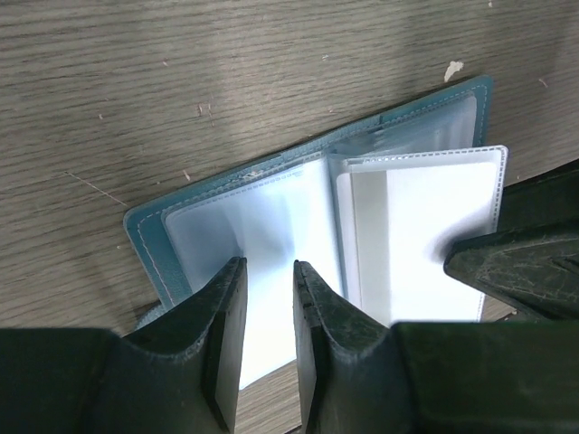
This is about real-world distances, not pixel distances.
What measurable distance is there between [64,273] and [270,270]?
0.246ft

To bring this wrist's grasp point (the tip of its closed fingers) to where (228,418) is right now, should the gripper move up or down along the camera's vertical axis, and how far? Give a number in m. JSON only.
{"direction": "down", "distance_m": 0.030}

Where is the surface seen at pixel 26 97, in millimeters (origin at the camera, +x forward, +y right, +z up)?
(97, -68, 31)

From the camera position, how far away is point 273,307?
171 millimetres

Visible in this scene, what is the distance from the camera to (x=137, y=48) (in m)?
0.104

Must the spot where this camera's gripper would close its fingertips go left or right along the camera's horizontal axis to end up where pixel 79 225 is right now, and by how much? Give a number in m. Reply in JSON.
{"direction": "left", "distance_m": 0.057}

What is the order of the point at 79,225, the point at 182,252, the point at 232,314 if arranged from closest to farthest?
the point at 232,314
the point at 79,225
the point at 182,252

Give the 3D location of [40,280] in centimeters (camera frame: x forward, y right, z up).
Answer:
(11.9, -7.9, -2.0)

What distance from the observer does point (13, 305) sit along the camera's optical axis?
11.9 cm

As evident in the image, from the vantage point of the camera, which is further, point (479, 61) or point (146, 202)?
point (479, 61)

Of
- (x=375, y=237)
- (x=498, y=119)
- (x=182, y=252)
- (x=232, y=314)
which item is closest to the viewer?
(x=232, y=314)

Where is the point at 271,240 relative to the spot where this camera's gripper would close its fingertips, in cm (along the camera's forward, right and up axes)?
(0.5, 0.1, 1.0)

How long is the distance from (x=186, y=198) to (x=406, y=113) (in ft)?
0.303

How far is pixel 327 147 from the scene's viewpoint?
0.482 ft

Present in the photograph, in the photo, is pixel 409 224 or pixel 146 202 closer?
pixel 146 202

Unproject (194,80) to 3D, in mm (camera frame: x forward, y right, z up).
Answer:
(115, -28, 41)

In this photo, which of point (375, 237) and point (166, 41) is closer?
point (166, 41)

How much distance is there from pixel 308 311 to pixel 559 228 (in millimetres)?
96

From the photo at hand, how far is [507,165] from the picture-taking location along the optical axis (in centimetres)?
21.0

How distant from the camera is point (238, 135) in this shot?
130 mm

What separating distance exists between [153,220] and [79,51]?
0.176 ft

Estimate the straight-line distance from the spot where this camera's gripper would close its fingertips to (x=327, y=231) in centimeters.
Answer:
3.2

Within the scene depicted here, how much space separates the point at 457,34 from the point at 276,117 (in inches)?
3.25

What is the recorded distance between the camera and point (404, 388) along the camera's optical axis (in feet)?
0.108

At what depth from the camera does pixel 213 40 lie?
4.45 inches

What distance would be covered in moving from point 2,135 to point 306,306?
9.0 cm

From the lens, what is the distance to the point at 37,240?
11.4cm
